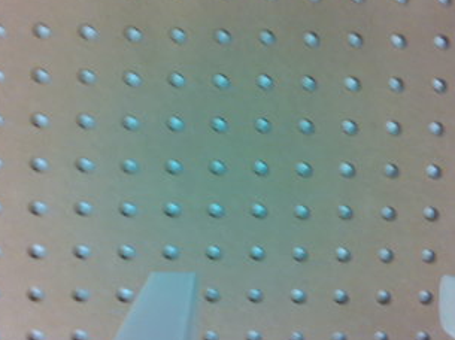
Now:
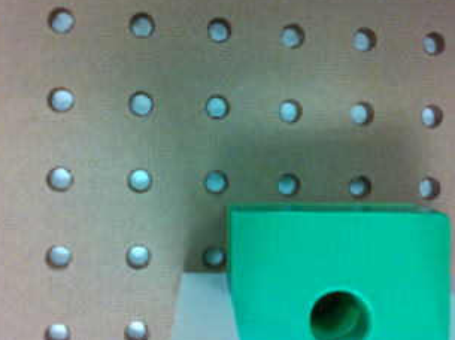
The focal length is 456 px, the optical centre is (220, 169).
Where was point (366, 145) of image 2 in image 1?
out of view
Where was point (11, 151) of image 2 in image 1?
out of view
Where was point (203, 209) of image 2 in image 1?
out of view
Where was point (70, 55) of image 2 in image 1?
[349, 317]
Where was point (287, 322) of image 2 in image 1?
out of view
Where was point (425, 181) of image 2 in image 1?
out of view
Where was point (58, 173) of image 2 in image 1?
out of view
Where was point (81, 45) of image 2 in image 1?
[355, 312]
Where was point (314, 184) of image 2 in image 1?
out of view
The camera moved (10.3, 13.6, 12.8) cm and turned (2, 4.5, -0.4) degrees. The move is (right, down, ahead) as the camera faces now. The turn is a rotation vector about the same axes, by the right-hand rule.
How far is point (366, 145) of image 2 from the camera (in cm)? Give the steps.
Match in image 1: out of view, so can't triangulate
Depth ~ 16.2 cm
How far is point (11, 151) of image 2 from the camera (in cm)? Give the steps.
Match in image 1: out of view, so can't triangulate
Depth ~ 14.8 cm
